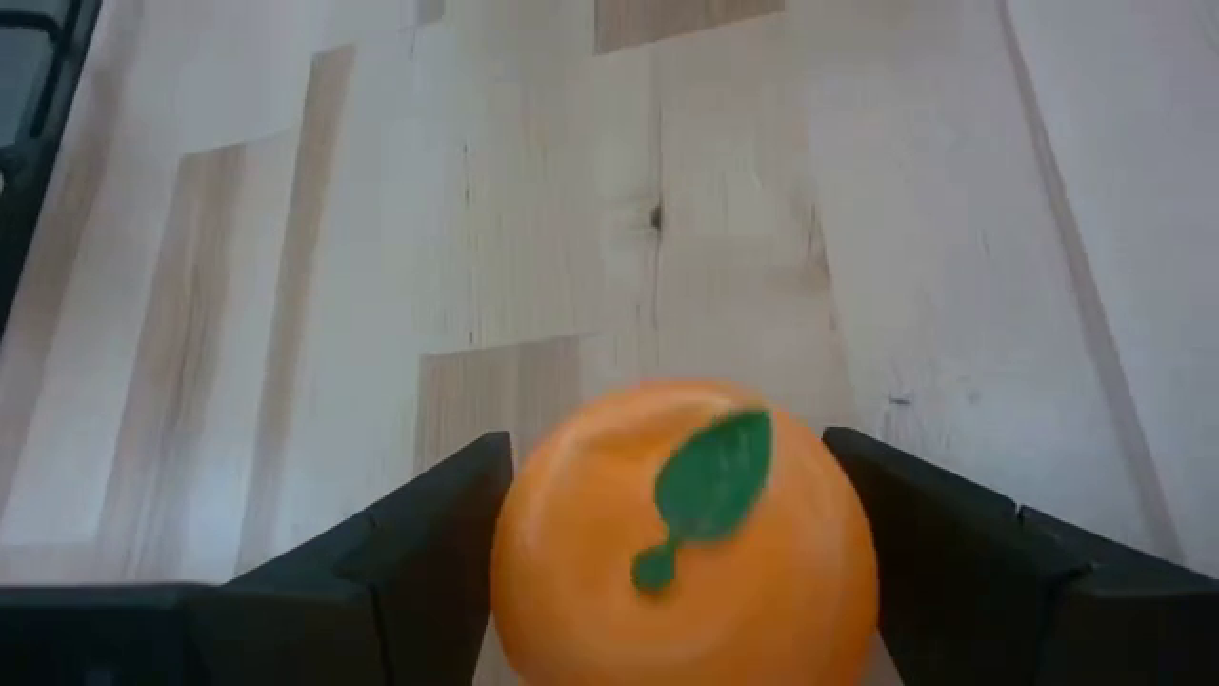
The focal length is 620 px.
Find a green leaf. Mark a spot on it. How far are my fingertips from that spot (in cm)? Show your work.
Where the fingertips would meet: pixel (673, 453), depth ~ 10.9 cm
Green leaf: pixel (717, 473), depth ~ 7.6 cm
Forward = object depth - fingertip depth = 7.6 - 10.9 = -3.3 cm
Right of the fingertips ~ 0.2 cm
Down from the fingertips ~ -0.3 cm
Straight-line distance = sqrt(forward**2 + right**2 + down**2) = sqrt((-3.3)**2 + 0.2**2 + (-0.3)**2) = 3.3 cm
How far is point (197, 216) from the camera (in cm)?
15.3
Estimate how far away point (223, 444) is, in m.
0.131
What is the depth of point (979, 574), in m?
0.067
